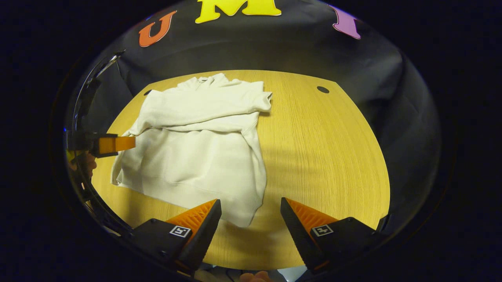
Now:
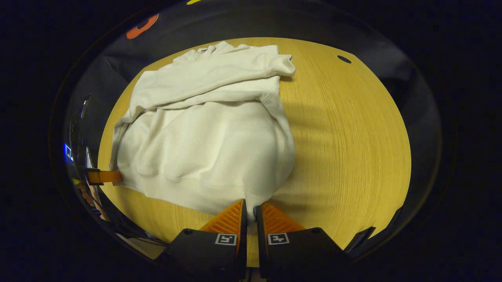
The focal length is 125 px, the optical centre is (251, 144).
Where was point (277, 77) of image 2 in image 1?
[256, 113]
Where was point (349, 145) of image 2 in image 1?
[311, 164]
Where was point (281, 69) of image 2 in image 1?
[260, 106]
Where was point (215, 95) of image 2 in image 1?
[209, 125]
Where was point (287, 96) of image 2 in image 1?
[263, 128]
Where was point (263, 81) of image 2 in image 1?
[245, 116]
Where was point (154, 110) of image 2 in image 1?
[160, 129]
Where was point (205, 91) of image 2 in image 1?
[202, 121]
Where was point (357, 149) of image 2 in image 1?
[319, 168]
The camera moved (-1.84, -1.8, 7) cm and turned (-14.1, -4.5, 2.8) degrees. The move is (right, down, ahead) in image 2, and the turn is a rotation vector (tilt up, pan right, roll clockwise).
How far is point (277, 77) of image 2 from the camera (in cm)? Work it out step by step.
In image 1: (256, 113)
Lens distortion: too large to triangulate
Estimated depth ~ 19.9 cm
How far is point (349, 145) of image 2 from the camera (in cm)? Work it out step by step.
In image 1: (311, 164)
Lens distortion: too large to triangulate
Estimated depth ~ 16.5 cm
